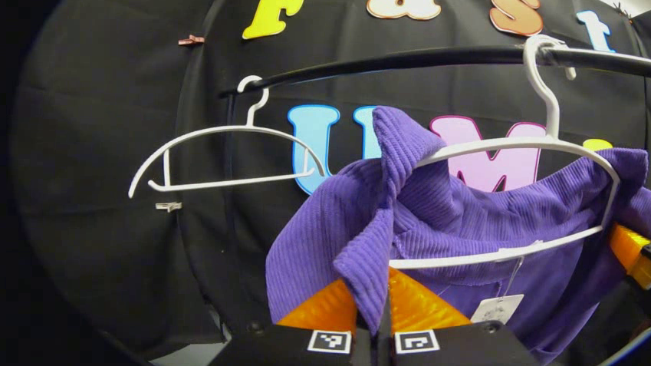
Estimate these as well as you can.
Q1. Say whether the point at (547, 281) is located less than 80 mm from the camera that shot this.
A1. no

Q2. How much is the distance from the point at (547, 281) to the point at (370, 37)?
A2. 775 mm

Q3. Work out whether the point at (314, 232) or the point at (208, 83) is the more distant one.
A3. the point at (208, 83)

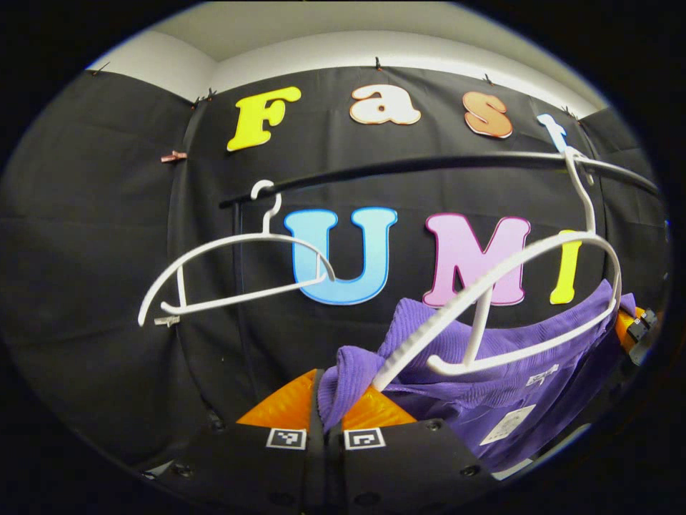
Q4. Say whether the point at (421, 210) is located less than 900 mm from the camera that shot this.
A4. yes

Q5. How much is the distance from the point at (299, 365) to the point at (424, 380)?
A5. 667 mm

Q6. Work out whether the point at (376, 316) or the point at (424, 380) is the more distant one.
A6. the point at (376, 316)

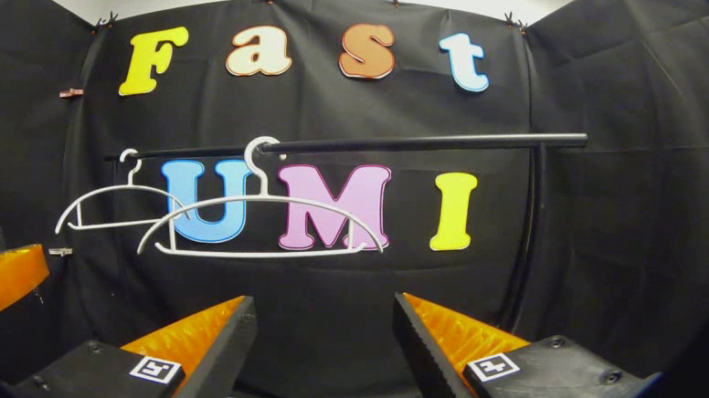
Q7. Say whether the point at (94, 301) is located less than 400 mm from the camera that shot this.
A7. no

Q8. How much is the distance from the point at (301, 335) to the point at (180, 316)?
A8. 468 mm

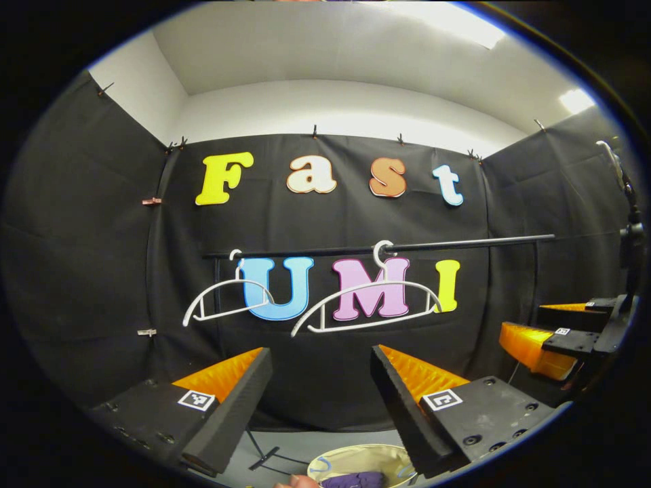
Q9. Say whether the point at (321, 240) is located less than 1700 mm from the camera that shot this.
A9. yes

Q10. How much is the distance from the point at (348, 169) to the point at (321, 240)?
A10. 445 mm

